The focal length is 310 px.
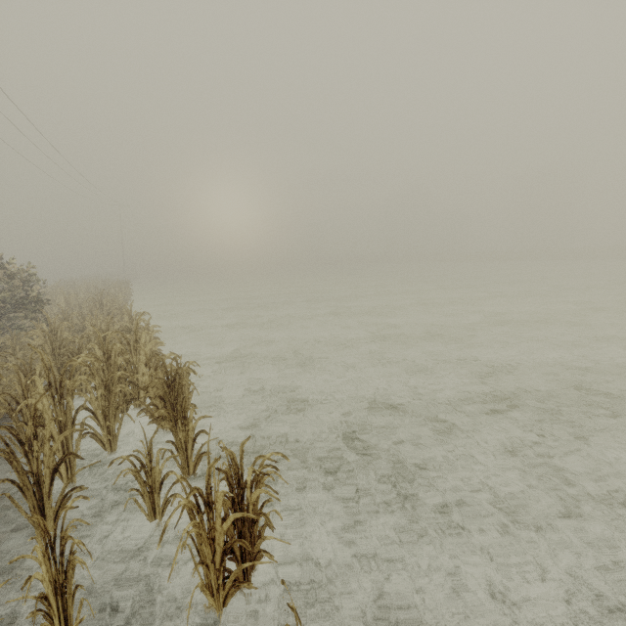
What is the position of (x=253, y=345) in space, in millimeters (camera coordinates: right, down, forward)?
(-2148, 1189, 11359)

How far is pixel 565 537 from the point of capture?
135 inches

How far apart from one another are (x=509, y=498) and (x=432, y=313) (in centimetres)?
1197

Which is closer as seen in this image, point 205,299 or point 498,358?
point 498,358

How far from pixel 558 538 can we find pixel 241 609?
339 cm

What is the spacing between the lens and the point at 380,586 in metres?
3.02

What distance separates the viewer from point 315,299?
2142cm

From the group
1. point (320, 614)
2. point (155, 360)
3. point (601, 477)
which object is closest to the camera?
point (320, 614)

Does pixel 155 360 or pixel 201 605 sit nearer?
pixel 201 605

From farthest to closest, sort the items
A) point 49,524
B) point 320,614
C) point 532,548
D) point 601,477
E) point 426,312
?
point 426,312 → point 601,477 → point 49,524 → point 532,548 → point 320,614

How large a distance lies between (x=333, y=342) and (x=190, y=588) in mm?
8526

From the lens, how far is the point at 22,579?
3199 millimetres

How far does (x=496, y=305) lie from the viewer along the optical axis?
16.4 metres

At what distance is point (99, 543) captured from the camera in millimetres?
3596

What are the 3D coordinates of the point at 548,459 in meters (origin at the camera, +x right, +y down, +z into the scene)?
(3.51, 2.18, 4.67)

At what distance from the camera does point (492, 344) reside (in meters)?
10.1

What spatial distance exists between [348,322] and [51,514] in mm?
11814

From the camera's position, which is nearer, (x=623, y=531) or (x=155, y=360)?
(x=623, y=531)

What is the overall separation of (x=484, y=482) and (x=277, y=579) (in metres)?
2.95

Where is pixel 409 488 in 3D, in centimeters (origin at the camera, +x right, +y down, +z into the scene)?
(130, 237, 422)

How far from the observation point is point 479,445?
5059 mm

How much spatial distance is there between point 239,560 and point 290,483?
5.24ft

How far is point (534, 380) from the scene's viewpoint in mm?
7309
